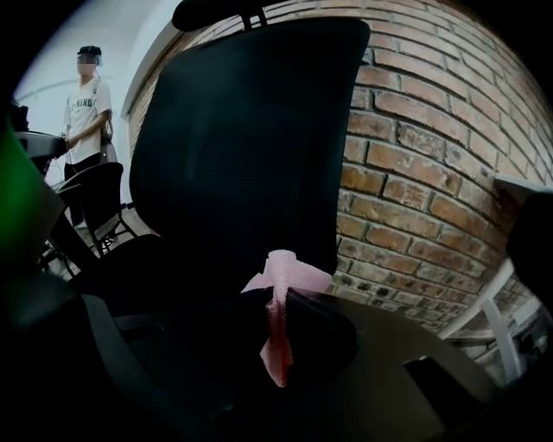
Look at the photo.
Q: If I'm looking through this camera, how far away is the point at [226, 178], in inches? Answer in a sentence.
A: The depth is 7.0 inches.
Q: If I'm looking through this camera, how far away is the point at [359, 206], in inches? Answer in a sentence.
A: The depth is 11.0 inches.
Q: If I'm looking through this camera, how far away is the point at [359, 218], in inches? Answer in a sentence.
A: The depth is 11.3 inches.
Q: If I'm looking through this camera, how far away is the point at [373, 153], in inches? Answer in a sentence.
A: The depth is 9.0 inches.
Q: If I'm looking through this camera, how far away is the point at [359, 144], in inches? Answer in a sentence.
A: The depth is 9.3 inches.
